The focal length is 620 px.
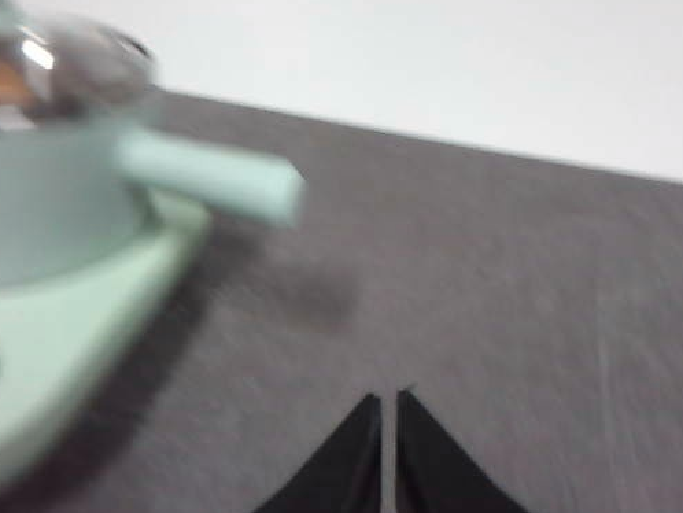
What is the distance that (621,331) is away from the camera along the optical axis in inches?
16.79

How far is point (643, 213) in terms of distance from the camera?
614 millimetres

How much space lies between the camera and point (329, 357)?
1.206 ft

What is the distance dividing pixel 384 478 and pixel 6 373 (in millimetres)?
168

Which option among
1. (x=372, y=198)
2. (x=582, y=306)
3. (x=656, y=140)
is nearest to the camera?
(x=582, y=306)

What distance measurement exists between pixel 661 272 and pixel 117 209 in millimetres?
430

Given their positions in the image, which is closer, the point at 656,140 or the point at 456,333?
the point at 456,333

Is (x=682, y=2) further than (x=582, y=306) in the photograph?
Yes

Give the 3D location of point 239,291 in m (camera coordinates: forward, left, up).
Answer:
(0.413, 0.067, -0.023)

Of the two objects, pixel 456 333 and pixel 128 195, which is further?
pixel 456 333

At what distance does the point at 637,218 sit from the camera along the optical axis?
602 mm

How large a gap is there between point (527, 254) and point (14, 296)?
371mm

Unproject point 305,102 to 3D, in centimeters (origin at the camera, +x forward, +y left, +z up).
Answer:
(72.7, 4.2, 18.0)

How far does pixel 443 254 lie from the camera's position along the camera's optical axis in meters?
0.490

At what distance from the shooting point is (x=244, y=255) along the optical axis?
45.1 cm

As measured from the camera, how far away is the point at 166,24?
2.330 ft

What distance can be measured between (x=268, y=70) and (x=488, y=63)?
0.815 feet

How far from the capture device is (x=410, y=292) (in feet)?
1.432

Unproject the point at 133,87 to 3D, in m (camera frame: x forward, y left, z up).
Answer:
(0.301, 0.097, 0.080)

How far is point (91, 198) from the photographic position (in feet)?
0.982

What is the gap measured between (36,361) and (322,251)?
0.793ft

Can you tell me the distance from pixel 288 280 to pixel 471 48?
0.381 metres

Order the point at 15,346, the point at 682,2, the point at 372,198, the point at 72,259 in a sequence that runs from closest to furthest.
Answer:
the point at 15,346
the point at 72,259
the point at 372,198
the point at 682,2
